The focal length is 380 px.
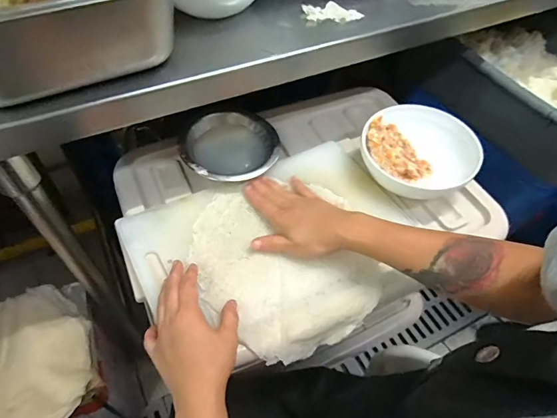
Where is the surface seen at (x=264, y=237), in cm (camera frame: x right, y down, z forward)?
(-1.9, 3.7, 48.7)

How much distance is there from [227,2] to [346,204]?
0.316 m

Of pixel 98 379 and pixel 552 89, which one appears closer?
pixel 98 379

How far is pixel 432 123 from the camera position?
0.613m

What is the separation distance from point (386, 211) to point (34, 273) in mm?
1164

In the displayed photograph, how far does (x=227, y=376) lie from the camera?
35.8cm

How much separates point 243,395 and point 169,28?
1.637 feet

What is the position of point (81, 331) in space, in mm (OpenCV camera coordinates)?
(-364, 226, 675)

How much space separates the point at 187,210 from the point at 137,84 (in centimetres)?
18.3

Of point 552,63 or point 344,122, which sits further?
point 552,63

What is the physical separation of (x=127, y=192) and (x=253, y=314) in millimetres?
268

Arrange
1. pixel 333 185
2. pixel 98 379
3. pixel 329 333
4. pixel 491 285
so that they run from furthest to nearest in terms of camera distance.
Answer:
pixel 98 379, pixel 333 185, pixel 329 333, pixel 491 285

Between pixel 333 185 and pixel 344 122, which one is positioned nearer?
pixel 333 185

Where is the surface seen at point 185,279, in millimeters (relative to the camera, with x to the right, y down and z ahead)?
(-108, 82, 432)

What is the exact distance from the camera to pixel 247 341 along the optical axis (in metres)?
0.430

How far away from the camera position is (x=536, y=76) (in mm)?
854

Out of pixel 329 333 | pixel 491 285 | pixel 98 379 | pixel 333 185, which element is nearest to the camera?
pixel 491 285

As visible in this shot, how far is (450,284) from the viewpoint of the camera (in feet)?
1.381

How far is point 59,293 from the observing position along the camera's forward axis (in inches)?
28.48

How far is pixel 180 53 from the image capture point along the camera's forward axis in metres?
0.452

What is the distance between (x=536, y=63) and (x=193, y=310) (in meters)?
0.920

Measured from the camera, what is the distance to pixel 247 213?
531mm

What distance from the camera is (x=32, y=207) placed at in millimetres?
458
